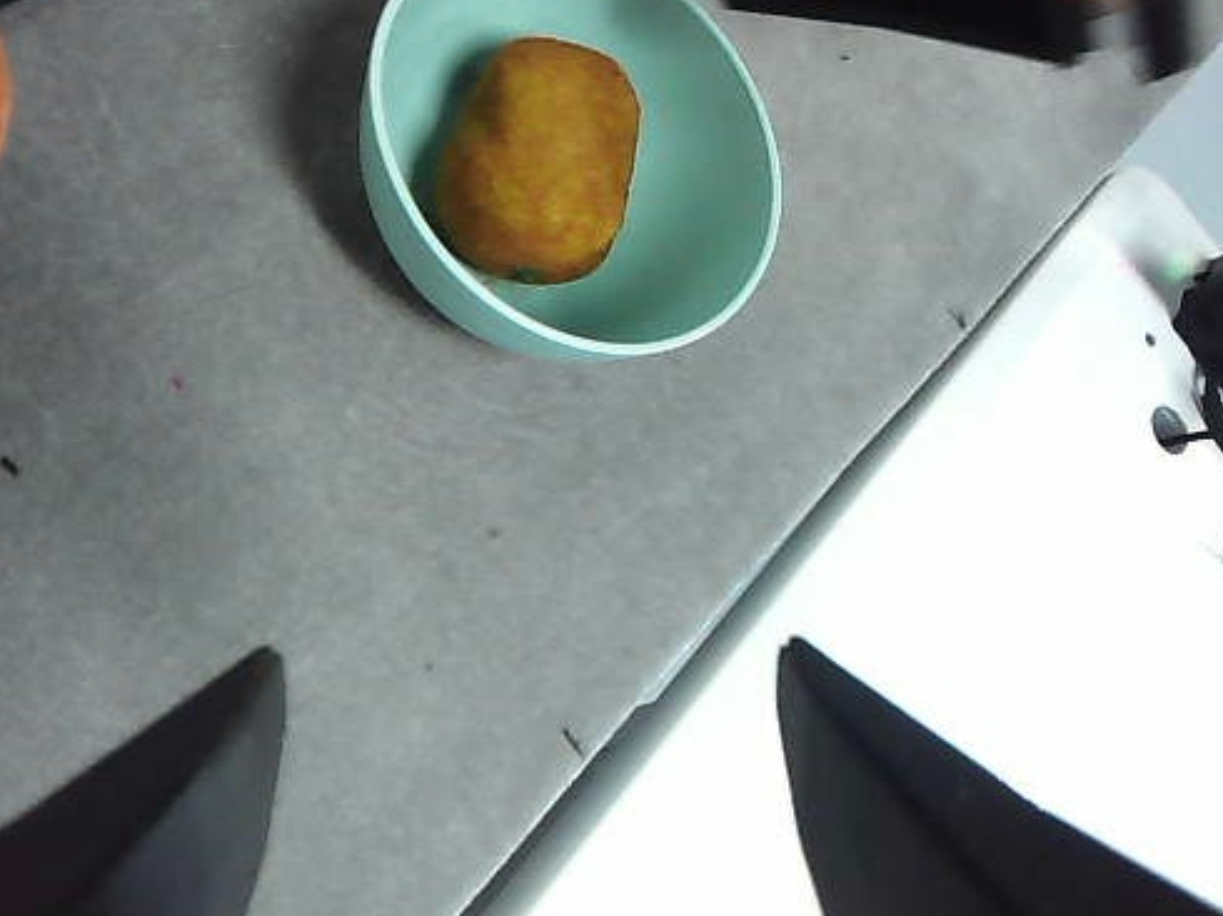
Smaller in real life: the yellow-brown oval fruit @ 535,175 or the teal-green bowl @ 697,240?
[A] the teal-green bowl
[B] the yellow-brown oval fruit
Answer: B
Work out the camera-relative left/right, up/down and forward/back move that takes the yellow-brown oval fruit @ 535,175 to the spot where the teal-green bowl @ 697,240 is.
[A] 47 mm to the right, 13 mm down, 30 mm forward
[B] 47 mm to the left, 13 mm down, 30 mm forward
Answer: A
